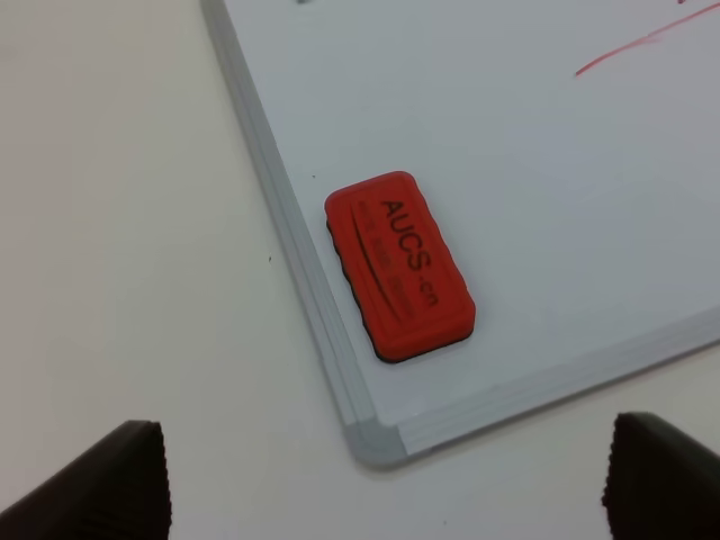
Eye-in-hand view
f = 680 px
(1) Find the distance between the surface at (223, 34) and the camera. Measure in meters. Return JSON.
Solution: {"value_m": 0.50}
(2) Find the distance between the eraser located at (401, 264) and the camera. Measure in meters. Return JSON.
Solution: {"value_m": 0.36}
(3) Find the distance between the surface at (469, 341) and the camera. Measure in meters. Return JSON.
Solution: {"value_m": 0.36}
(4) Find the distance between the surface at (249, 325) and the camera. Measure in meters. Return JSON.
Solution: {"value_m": 0.38}
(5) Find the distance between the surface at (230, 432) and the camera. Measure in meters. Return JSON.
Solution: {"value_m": 0.35}
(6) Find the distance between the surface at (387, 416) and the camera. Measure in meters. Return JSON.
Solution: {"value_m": 0.34}
